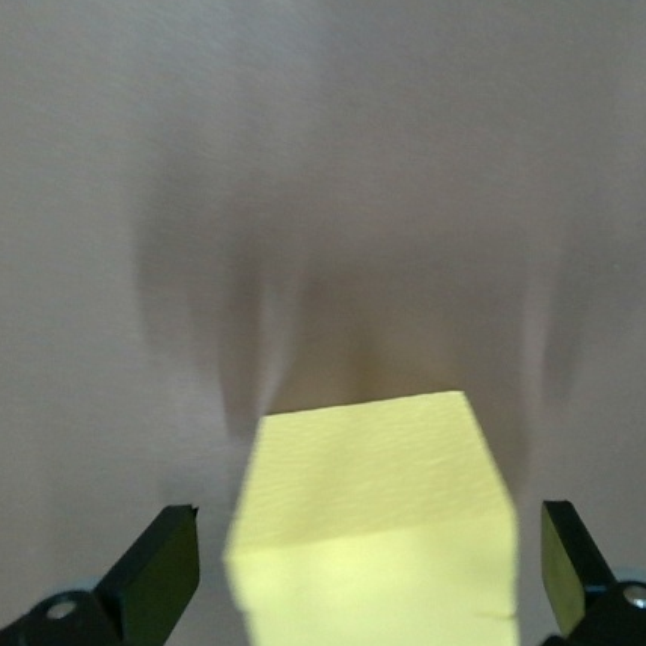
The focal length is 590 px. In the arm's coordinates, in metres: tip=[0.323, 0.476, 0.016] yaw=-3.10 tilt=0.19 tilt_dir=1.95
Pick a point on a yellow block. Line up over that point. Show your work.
Yellow block: at (372, 542)
Going straight down, the gripper lands at: (369, 512)
Gap right in the picture ≈ 0.001 m
Gap up in the picture ≈ 0.026 m (as if seen from straight overhead; perspective puts the point's pixel below the landing spot)
Picture right, in the arm's axes = (cos(yaw), sin(yaw)) = (cos(-3.10), sin(-3.10)) = (-0.999, -0.042)
Picture up, in the arm's axes = (-sin(yaw), cos(yaw)) = (0.042, -0.999)
Move = gap right * picture right + gap up * picture up = 0.001 * (-0.999, -0.042) + 0.026 * (0.042, -0.999) = (0.000, -0.026) m
Goal = tip + move = (0.323, 0.476) + (0.000, -0.026) = (0.323, 0.450) m
Length of the move = sqrt(0.000^2 + (-0.026)^2) = 0.026 m
Lined up before the move (within 0.02 m)? 0.026 >= 0.02, so no
